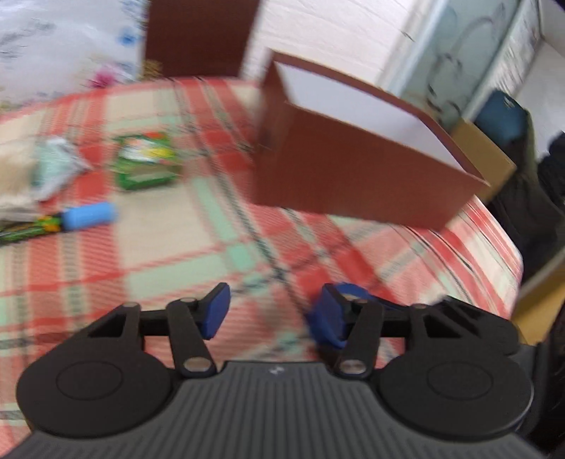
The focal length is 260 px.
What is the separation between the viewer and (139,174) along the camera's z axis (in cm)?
20.4

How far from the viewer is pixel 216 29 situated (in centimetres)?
35.1

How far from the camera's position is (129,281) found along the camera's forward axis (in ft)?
0.519

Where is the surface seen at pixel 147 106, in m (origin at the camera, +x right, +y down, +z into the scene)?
(-0.172, -0.163, 0.297)

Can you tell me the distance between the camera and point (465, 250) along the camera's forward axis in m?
0.304

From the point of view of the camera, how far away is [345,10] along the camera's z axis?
43.8 cm

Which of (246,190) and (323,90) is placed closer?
(246,190)

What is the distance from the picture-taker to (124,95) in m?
0.301

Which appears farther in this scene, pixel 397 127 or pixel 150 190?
pixel 397 127

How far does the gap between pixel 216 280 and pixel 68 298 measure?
11.0cm

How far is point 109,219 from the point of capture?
0.580 ft

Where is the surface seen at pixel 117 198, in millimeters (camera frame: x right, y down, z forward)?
(-136, -25, 197)

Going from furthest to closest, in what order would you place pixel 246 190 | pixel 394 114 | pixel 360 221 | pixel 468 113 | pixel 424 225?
pixel 468 113 → pixel 394 114 → pixel 424 225 → pixel 360 221 → pixel 246 190

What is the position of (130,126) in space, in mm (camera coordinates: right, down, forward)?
(-173, -120, 263)

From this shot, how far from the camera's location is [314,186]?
0.753 ft

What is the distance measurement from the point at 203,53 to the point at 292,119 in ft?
1.108

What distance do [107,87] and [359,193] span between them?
41.8 centimetres

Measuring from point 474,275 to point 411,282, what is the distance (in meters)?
0.135

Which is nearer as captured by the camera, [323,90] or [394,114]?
[323,90]

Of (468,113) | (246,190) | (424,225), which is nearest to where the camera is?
(246,190)

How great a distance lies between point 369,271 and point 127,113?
13.28 inches

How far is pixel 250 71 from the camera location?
0.479 meters
